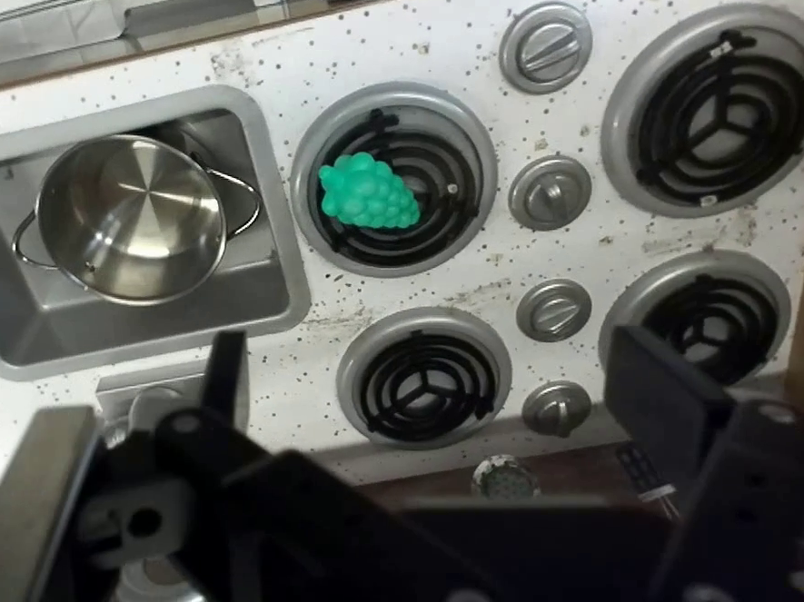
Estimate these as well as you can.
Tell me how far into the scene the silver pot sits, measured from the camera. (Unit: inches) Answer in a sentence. Seen from the camera, the silver pot lies at a depth of 20.4 inches.
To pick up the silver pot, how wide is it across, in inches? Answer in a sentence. The real-world width of the silver pot is close to 5.1 inches.
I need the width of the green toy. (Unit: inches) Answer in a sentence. The width across the green toy works out to 2.1 inches.
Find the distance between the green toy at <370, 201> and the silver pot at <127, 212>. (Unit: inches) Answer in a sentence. The straight-line distance between the green toy at <370, 201> and the silver pot at <127, 212> is 8.6 inches.
